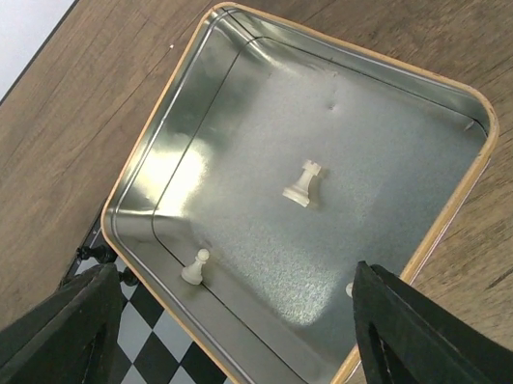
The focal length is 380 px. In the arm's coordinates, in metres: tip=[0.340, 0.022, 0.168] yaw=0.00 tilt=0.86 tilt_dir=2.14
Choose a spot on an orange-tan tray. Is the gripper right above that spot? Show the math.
Orange-tan tray: at (155, 123)
Spot straight below the gripper: (372, 267)
Gap right in the image ~ -0.126 m
Gap up in the image ~ 0.094 m
Image right, in the arm's axes = (cos(yaw), sin(yaw)) = (cos(0.00), sin(0.00)) = (1.000, 0.000)
Image up, in the arm's axes = (-sin(yaw), cos(yaw)) = (0.000, 1.000)
Move = gap right * image right + gap up * image up = -0.126 * (1.000, 0.000) + 0.094 * (0.000, 1.000) = (-0.126, 0.094) m
Target = tip + move = (0.340, 0.022) + (-0.126, 0.094) = (0.214, 0.116) m
Distance to move = sqrt((-0.126)**2 + 0.094**2) = 0.157 m
Lined up (within 0.02 m)? 0.157 >= 0.02, so no
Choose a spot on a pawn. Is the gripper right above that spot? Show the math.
Pawn: at (194, 265)
Spot straight below the gripper: (372, 267)
Gap right in the image ~ -0.119 m
Gap up in the image ~ -0.002 m
Image right, in the arm's axes = (cos(yaw), sin(yaw)) = (cos(0.00), sin(0.00)) = (1.000, 0.000)
Image up, in the arm's axes = (-sin(yaw), cos(yaw)) = (0.000, 1.000)
Move = gap right * image right + gap up * image up = -0.119 * (1.000, 0.000) + (-0.002) * (0.000, 1.000) = (-0.119, -0.002) m
Target = tip + move = (0.340, 0.022) + (-0.119, -0.002) = (0.221, 0.020) m
Distance to move = sqrt((-0.119)**2 + (-0.002)**2) = 0.119 m
Lined up (within 0.02 m)? 0.119 >= 0.02, so no
